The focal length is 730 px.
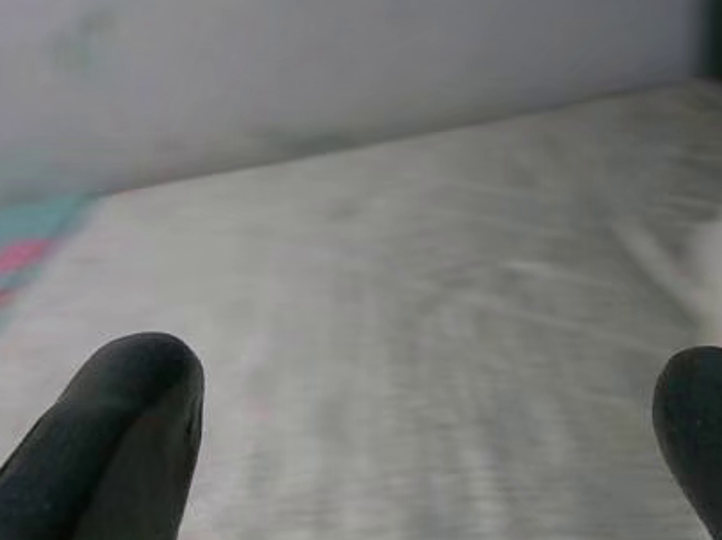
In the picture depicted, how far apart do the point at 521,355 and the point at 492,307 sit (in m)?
0.097

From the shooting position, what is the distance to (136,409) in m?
0.079

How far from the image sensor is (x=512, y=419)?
65.4cm

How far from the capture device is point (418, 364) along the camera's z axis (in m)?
0.755

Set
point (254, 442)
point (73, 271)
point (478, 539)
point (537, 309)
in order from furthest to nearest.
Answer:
point (73, 271) → point (537, 309) → point (254, 442) → point (478, 539)

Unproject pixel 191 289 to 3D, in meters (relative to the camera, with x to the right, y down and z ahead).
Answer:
(-0.229, 0.028, 0.996)

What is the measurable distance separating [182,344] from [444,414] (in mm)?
602

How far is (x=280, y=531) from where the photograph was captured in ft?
1.934

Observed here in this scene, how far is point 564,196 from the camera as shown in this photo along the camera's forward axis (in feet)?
3.340

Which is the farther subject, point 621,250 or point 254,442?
point 621,250

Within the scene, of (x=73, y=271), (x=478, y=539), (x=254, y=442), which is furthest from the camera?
(x=73, y=271)

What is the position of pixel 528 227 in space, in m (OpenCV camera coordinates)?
(0.223, -0.056, 0.962)

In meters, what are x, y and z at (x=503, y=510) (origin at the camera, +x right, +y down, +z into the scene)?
(0.115, 0.194, 0.564)

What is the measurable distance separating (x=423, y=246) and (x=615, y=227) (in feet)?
0.816

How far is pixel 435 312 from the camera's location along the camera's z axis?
32.80 inches

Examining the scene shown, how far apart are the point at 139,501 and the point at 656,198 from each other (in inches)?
38.67

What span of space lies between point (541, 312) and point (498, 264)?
12.0 centimetres

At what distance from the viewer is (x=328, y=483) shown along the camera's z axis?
0.628 meters

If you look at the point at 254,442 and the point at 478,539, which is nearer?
the point at 478,539

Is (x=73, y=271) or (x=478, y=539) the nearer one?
(x=478, y=539)

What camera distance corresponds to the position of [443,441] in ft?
2.126

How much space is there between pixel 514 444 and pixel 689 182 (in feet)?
1.777

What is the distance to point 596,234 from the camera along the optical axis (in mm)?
914
